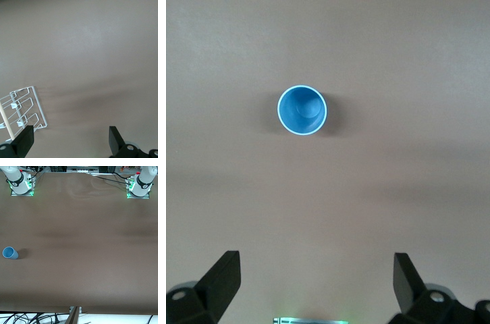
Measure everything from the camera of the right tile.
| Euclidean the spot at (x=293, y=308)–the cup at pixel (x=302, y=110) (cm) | 49.4 |
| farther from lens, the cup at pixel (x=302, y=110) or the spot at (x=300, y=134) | cup at pixel (x=302, y=110) |
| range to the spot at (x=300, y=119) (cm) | 50.2 |
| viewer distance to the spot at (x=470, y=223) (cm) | 57.5 |
